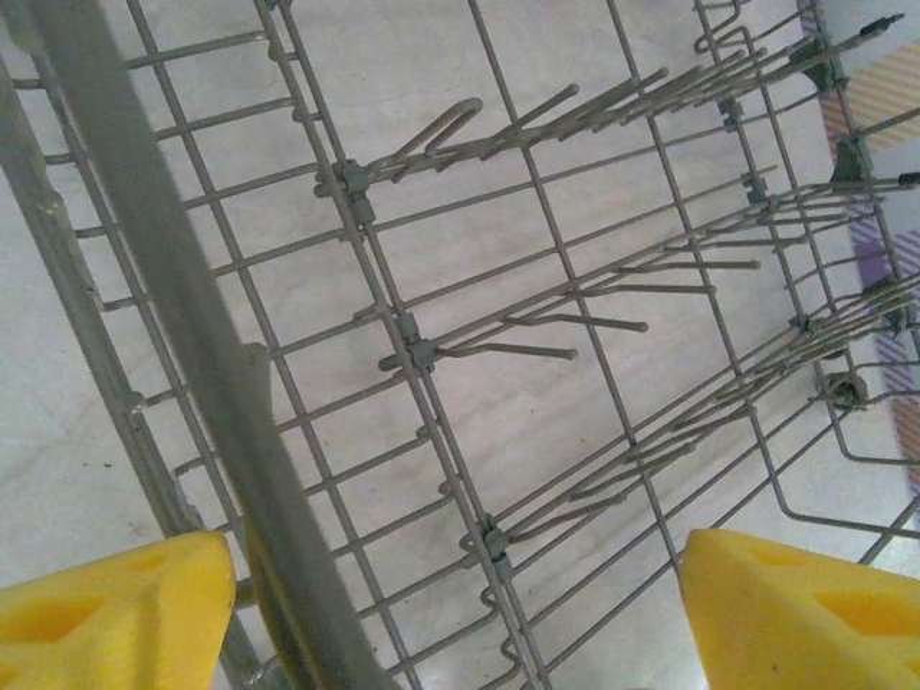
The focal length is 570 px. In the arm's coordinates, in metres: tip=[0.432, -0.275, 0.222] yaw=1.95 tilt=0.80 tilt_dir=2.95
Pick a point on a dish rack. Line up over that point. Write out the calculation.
Dish rack: at (206, 473)
Spot straight below the gripper: (250, 495)
Error right in the image ≈ -0.020 m
Error up in the image ≈ 0.010 m
Image right, in the arm's axes = (cos(yaw), sin(yaw)) = (cos(1.95), sin(1.95)) = (-0.370, 0.929)
Image up, in the arm's axes = (-sin(yaw), cos(yaw)) = (-0.929, -0.370)
Move = error right · image right + error up · image up = -0.020 · (-0.370, 0.929) + 0.010 · (-0.929, -0.370) = (-0.002, -0.022) m
Target = tip + move = (0.432, -0.275) + (-0.002, -0.022) = (0.430, -0.297) m
Distance to move = √((-0.002)² + (-0.022)²) = 0.022 m
Lined up to begin with (within 0.02 m)? 0.022 ≥ 0.02, so no
